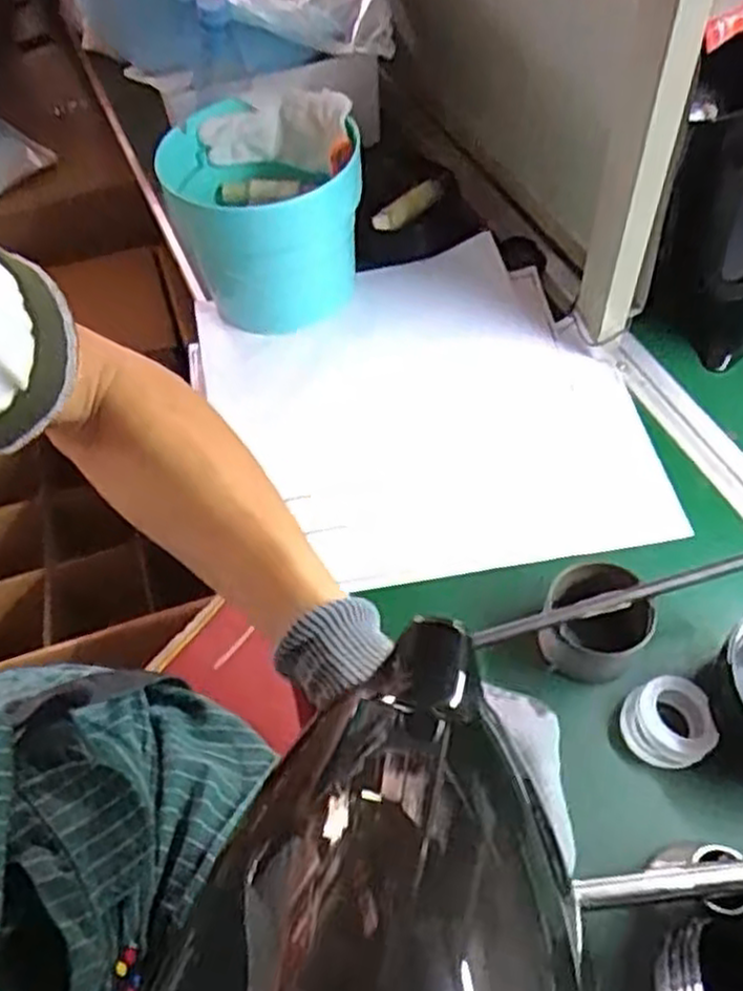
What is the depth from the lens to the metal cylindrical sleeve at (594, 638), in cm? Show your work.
Edge pixels: (596, 562), (596, 684)
Actual span across the line of sight ≈ 8.9 cm
Span in pixels = 684 - 562 = 122 px
Focal length ≈ 800 px
Distance from the camera = focal length · actual span / span in pixels = 800 · 8.9 / 122 = 58.4 cm
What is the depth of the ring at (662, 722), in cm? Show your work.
Edge pixels: (618, 726), (716, 726)
Actual span across the line of sight ≈ 6.9 cm
Span in pixels = 716 - 618 = 98 px
Distance from the camera = focal length · actual span / span in pixels = 800 · 6.9 / 98 = 56.3 cm
